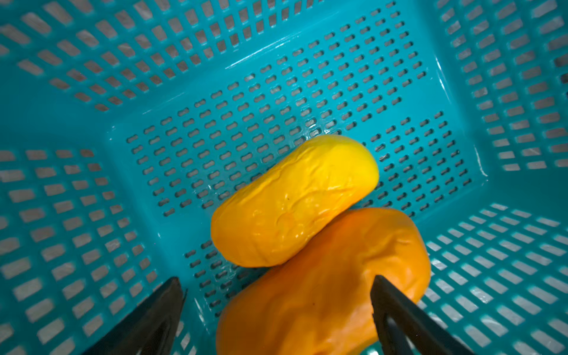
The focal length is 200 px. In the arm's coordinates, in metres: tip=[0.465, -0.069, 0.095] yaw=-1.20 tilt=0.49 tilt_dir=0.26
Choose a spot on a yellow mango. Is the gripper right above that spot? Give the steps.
Yellow mango: at (265, 223)
Spot straight below the gripper: (275, 262)
Gap right in the picture ≈ -0.006 m
Gap up in the picture ≈ 0.023 m
Picture right, in the arm's axes = (cos(yaw), sin(yaw)) = (cos(-1.20), sin(-1.20)) = (0.362, -0.932)
Picture up, in the arm's axes = (-sin(yaw), cos(yaw)) = (0.932, 0.362)
Move = gap right × picture right + gap up × picture up = -0.006 × (0.362, -0.932) + 0.023 × (0.932, 0.362) = (0.019, 0.014) m
Target = tip + move = (0.465, -0.069) + (0.019, 0.014) = (0.484, -0.055) m
Length of the move = √(0.019² + 0.014²) = 0.024 m
Lined up (within 0.02 m)? 0.024 ≥ 0.02, so no
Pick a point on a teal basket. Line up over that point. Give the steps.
Teal basket: at (158, 99)
Spot straight below the gripper: (275, 262)
Gap right in the picture ≈ -0.091 m
Gap up in the picture ≈ 0.106 m
Picture right, in the arm's axes = (cos(yaw), sin(yaw)) = (cos(-1.20), sin(-1.20)) = (0.362, -0.932)
Picture up, in the arm's axes = (-sin(yaw), cos(yaw)) = (0.932, 0.362)
Move = gap right × picture right + gap up × picture up = -0.091 × (0.362, -0.932) + 0.106 × (0.932, 0.362) = (0.066, 0.123) m
Target = tip + move = (0.465, -0.069) + (0.066, 0.123) = (0.531, 0.054) m
Length of the move = √(0.066² + 0.123²) = 0.140 m
Lined up before the move (within 0.02 m)? 0.140 ≥ 0.02, so no
